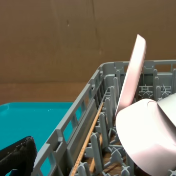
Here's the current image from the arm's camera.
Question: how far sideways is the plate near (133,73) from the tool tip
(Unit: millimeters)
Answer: 36 millimeters right

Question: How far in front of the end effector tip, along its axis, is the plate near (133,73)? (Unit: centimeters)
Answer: ~18.3 centimeters

